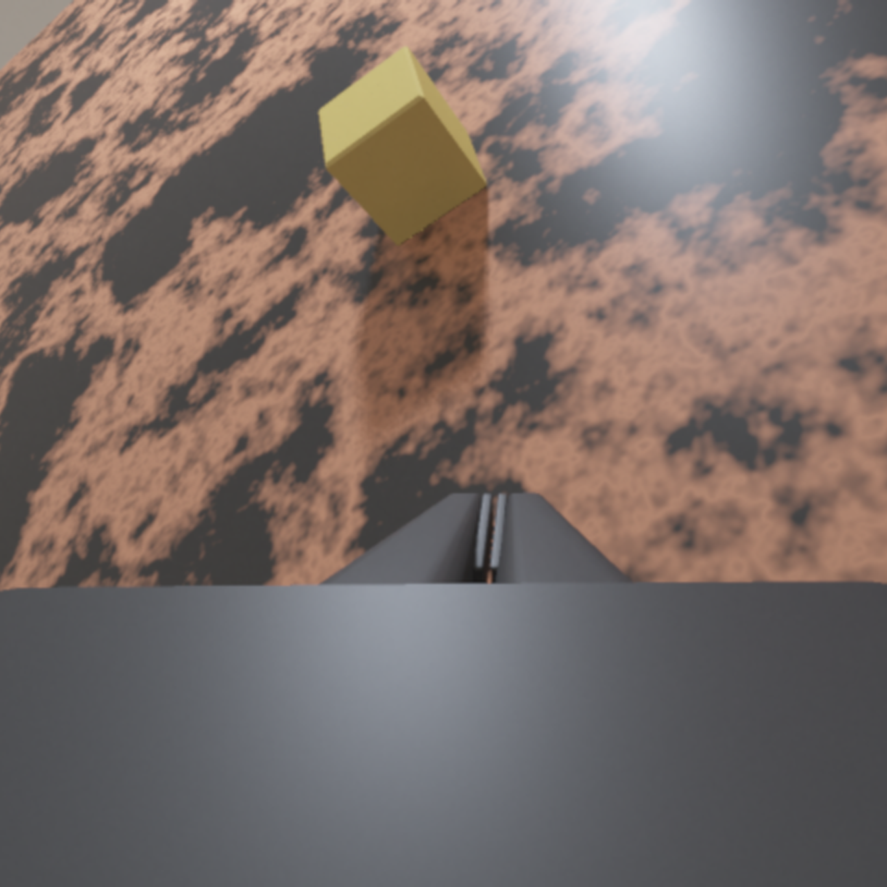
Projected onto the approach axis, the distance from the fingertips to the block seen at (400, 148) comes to 0.195 metres.
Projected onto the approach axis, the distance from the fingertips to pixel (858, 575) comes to 0.022 metres.
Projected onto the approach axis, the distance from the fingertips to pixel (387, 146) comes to 0.194 metres.
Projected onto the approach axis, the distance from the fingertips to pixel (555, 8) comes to 0.300 metres.
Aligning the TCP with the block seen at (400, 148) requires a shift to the left.
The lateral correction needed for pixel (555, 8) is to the right.
